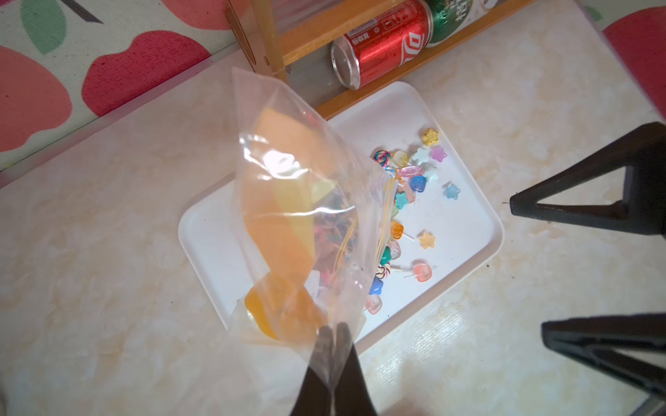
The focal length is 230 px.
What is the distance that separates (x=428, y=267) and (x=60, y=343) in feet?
1.603

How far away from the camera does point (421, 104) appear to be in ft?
1.104

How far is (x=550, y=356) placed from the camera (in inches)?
12.61

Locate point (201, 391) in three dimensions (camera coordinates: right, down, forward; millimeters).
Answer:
(-163, 225, 298)

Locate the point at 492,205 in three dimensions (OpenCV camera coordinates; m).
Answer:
(0.238, 0.002, 0.338)

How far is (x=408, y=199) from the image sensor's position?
0.329 metres

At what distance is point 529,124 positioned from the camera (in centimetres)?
35.4

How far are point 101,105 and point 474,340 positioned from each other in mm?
601

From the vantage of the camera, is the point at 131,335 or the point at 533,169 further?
the point at 533,169

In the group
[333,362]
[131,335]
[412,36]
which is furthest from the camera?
[131,335]

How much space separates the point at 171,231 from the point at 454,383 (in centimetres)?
42.7

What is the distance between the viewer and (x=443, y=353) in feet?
1.031

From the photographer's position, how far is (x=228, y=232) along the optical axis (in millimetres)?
315

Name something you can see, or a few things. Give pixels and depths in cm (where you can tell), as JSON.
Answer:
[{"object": "clear ziploc bag", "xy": [299, 202]}, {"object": "red can", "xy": [382, 43], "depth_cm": 27.2}]

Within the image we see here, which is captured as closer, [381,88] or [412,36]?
[412,36]

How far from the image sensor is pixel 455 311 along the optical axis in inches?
12.62

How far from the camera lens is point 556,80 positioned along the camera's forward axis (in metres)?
0.363

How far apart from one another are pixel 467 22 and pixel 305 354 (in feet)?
1.320
